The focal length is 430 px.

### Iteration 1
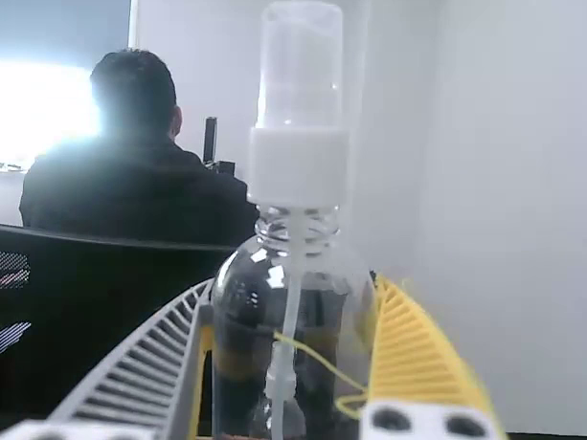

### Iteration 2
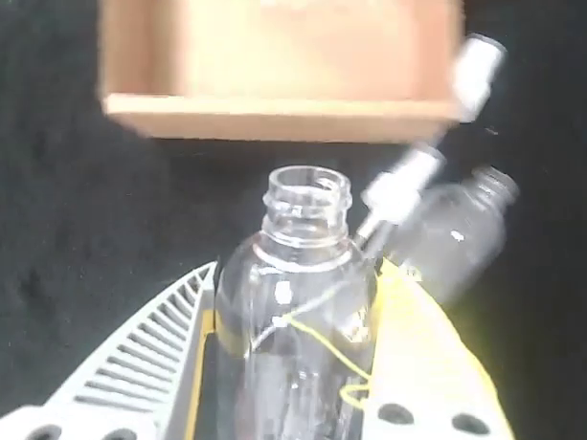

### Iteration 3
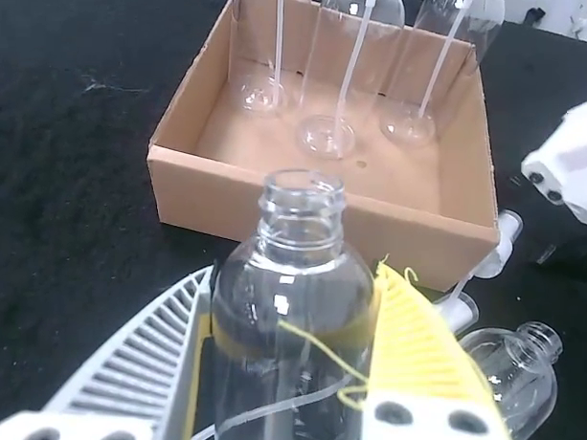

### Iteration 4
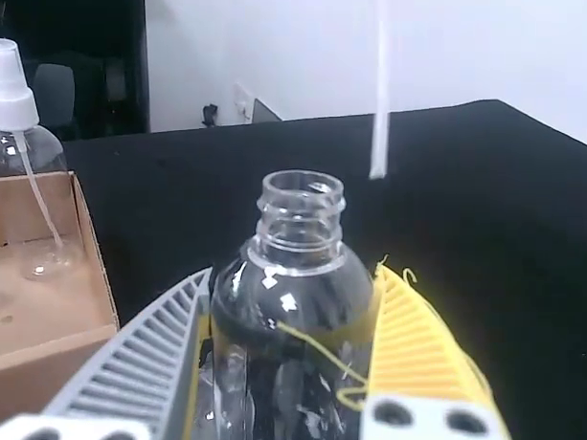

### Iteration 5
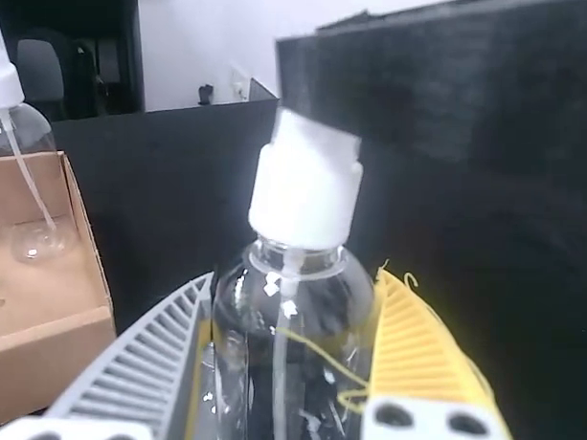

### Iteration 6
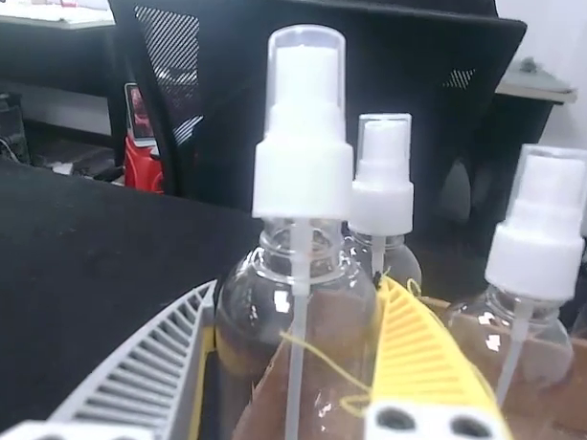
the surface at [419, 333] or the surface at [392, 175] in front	the surface at [419, 333]
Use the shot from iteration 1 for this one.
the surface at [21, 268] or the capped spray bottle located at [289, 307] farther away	the surface at [21, 268]
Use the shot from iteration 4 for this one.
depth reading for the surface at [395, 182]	48.6 cm
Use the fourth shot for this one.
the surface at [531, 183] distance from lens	52.8 cm
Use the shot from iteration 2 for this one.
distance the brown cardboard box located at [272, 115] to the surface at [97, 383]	13.7 cm
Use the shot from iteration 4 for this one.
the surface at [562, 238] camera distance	43.2 cm
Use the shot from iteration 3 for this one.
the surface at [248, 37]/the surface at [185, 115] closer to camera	the surface at [185, 115]
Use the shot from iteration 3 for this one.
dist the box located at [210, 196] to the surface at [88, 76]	17.0 cm
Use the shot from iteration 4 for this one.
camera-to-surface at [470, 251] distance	39.3 cm
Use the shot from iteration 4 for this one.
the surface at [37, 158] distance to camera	26.6 cm
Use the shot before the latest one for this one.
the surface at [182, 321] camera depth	10.3 cm
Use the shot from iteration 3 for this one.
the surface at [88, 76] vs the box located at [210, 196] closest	the box located at [210, 196]
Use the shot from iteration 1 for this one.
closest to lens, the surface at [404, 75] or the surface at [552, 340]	the surface at [552, 340]
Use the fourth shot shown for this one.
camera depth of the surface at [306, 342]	10.4 cm
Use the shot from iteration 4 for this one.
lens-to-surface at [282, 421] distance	11.2 cm
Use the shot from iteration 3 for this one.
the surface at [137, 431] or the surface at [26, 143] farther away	the surface at [26, 143]
